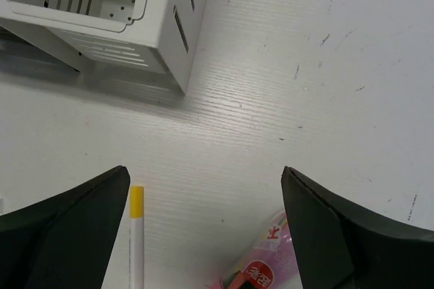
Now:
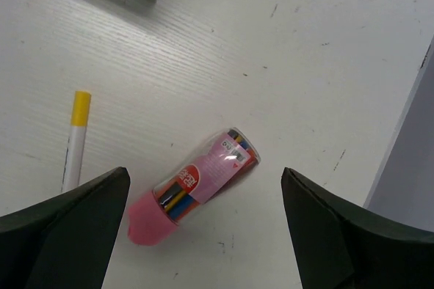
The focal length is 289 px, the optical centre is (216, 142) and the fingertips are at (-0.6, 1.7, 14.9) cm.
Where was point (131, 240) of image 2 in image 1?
out of view
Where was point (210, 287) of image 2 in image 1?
out of view
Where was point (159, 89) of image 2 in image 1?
[201, 169]
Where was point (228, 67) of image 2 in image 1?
[263, 136]
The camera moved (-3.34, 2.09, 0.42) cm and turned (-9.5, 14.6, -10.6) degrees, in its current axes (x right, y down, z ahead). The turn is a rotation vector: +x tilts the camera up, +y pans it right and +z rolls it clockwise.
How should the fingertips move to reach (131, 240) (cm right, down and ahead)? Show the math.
Same point in image 1: out of view, so can't triangulate
Depth ≈ 25.4 cm
Right of the camera = (x - centre x) * depth / focal length = (131 - 216) * 25.4 / 289 = -7.5 cm
Down from the camera = (y - centre y) * depth / focal length = (240 - 142) * 25.4 / 289 = 8.6 cm
From the fingertips = (right, down, depth) - fingertips = (-7.5, 8.6, 25.4) - (-0.6, 1.7, 14.9) = (-6.9, 6.9, 10.5) cm
If I closed now, would that point be between the fingertips? no
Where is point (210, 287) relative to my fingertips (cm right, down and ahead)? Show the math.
Same point in image 1: out of view, so can't triangulate
Depth ≈ 30.5 cm
Right of the camera ≈ -0.7 cm
Down from the camera ≈ 15.6 cm
From the fingertips = (right, down, depth) - fingertips = (-0.7, 15.6, 30.5) - (-0.6, 1.7, 14.9) = (-0.1, 13.9, 15.6) cm
If I closed now, would that point be between the fingertips? no
